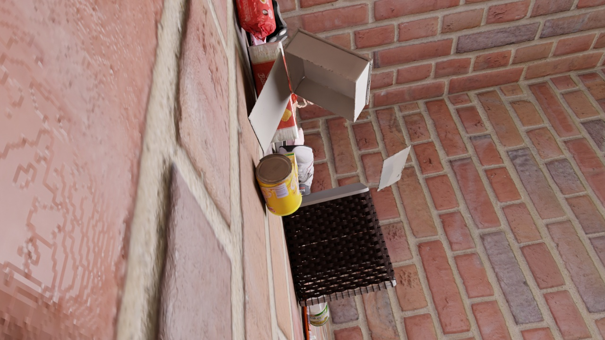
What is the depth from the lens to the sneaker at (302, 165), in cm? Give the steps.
Opposite edges: (282, 146), (309, 193)
True size across the view ≈ 15.3 cm
Apparent size = sqrt((309 - 282)^2 + (193 - 146)^2) = 54 px
Focal length ≈ 430 px
Distance = focal length * true size / apparent size = 430 * 15.3 / 54 = 121.8 cm
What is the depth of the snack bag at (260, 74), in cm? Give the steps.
Opposite edges: (264, 43), (282, 141)
True size across the view ≈ 22.6 cm
Apparent size = sqrt((282 - 264)^2 + (141 - 43)^2) = 100 px
Distance = focal length * true size / apparent size = 430 * 22.6 / 100 = 97.2 cm
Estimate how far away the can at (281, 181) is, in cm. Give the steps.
Opposite edges: (278, 153), (278, 216)
True size across the view ≈ 11.1 cm
Apparent size = 216 - 153 = 63 px
Distance = focal length * true size / apparent size = 430 * 11.1 / 63 = 75.8 cm
